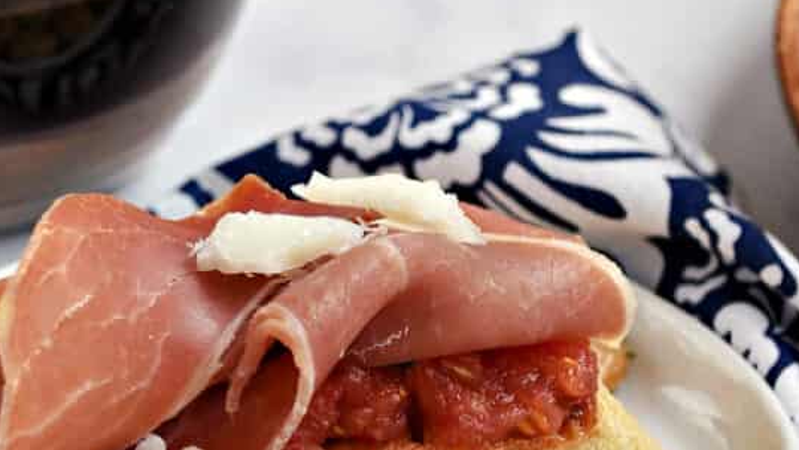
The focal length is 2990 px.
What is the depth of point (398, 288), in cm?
50.6
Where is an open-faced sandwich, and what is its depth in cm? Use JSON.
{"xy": [286, 413], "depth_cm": 49.9}
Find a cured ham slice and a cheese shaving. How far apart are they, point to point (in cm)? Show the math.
Cured ham slice: at (204, 352), depth ≈ 50.1 cm
Cheese shaving: at (395, 203), depth ≈ 51.2 cm
Gap in the image plane ≈ 4.1 cm
Depth gap = 51.2 - 50.1 = 1.1 cm
Total distance = √(gap in the image plane² + depth gap²) = √(4.1² + 1.1²) = 4.2 cm
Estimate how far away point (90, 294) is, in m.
0.502
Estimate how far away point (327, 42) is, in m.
0.701
